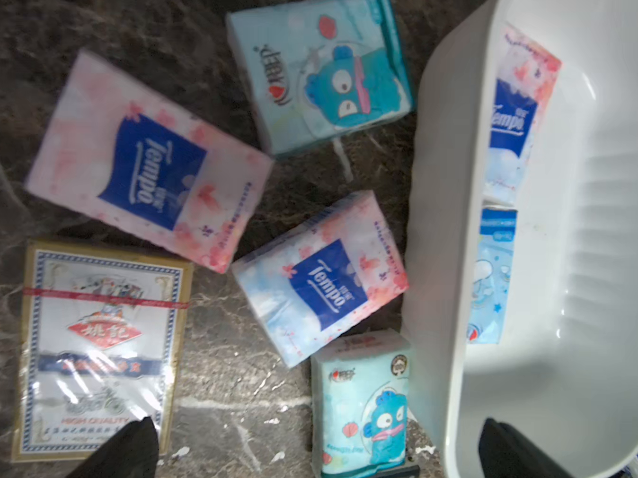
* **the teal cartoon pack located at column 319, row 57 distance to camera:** 0.131 meters
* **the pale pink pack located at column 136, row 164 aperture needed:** 0.048 meters
